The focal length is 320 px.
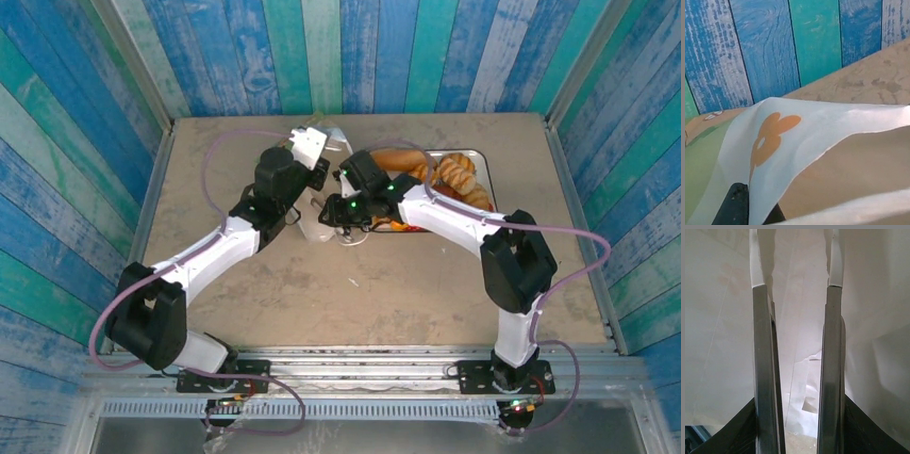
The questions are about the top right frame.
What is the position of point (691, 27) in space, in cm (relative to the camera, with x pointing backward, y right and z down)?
(-43.3, -14.9, -12.0)

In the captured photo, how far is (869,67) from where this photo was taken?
1.965 feet

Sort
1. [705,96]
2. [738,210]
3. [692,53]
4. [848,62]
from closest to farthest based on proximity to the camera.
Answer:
[738,210], [692,53], [705,96], [848,62]

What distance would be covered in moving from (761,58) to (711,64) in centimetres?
8.7

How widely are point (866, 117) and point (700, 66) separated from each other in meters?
0.406

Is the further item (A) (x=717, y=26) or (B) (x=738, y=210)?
(A) (x=717, y=26)

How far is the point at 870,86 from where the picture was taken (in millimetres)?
559

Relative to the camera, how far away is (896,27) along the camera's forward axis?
65.5cm

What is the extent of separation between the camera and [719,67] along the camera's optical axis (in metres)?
0.489

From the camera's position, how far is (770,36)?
51.0 cm

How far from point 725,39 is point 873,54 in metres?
0.296

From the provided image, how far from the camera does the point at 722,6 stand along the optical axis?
17.40 inches

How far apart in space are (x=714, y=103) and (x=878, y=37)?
34.2cm

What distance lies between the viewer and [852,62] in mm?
640

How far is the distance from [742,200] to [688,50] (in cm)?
41.1

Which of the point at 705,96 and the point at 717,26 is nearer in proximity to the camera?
the point at 717,26

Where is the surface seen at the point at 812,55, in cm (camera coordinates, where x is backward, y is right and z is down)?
(-57.7, 2.5, -10.1)

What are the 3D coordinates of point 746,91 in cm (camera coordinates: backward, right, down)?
(-53.8, -8.7, -3.6)

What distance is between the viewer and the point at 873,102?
20.80 inches

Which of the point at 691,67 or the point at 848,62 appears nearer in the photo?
the point at 691,67

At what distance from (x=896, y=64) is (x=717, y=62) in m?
0.319

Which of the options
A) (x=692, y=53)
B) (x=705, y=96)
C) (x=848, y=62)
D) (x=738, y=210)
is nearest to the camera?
(x=738, y=210)

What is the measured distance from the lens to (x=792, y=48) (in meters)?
0.546
